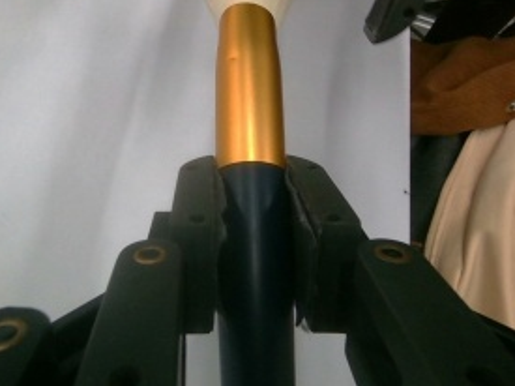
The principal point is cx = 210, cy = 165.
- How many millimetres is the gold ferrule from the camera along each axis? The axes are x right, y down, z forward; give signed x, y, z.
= [8, -10, 86]
